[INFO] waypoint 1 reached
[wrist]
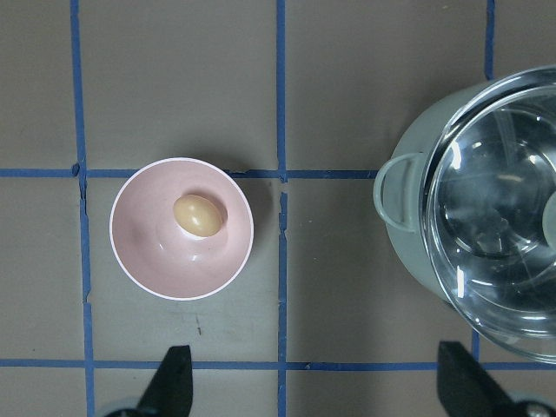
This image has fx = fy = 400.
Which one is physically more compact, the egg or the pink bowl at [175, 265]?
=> the egg
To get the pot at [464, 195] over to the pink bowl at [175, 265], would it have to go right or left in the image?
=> left
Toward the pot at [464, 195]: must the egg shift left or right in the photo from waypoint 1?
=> right
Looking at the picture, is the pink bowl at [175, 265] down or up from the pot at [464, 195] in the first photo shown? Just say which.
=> down
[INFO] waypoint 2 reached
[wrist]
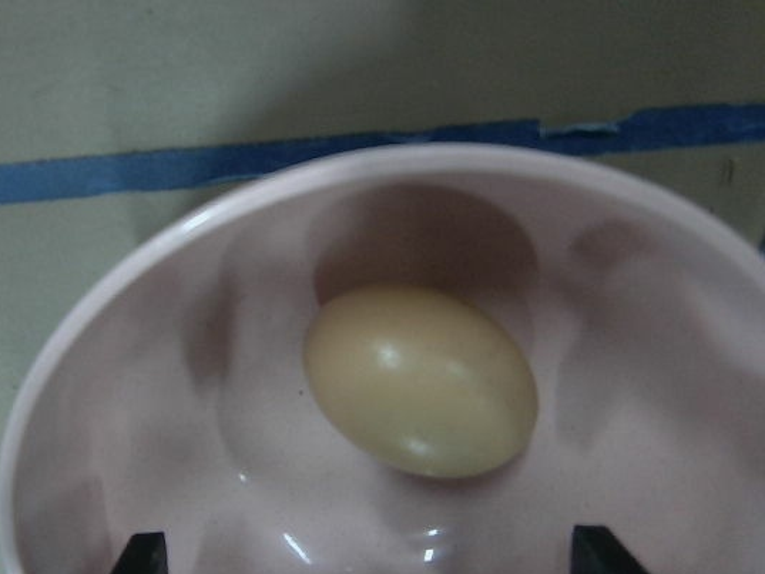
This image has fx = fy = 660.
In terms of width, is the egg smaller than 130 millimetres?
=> yes
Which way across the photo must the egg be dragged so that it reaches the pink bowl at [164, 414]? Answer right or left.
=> left
